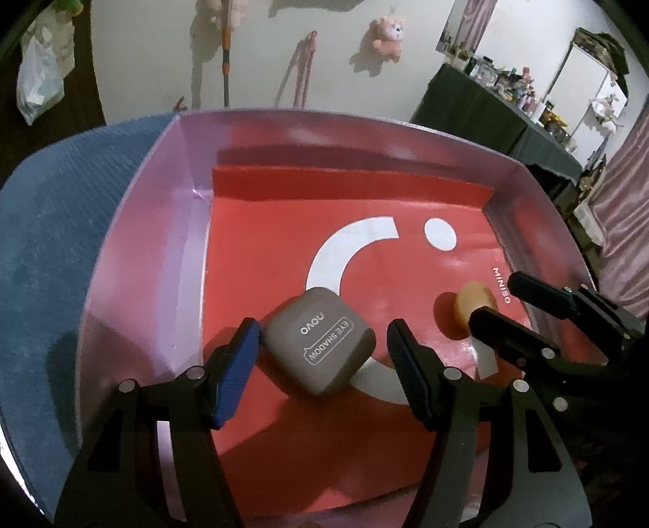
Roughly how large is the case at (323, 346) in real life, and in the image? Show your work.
Physical size ≈ 4.9 cm
Endpoints: (287, 301), (350, 379)
Apparent size = √((350 - 287)² + (379 - 301)²) = 100 px
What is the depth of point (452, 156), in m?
0.176
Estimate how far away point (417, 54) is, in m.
0.945
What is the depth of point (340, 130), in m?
0.150
